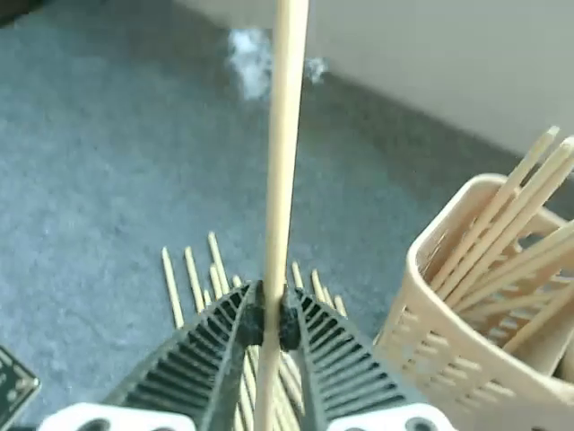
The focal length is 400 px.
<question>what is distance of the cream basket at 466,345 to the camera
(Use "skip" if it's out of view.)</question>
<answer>16.9 cm</answer>
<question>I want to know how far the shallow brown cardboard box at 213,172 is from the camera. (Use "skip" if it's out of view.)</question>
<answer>skip</answer>
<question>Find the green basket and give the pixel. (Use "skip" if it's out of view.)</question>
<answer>skip</answer>
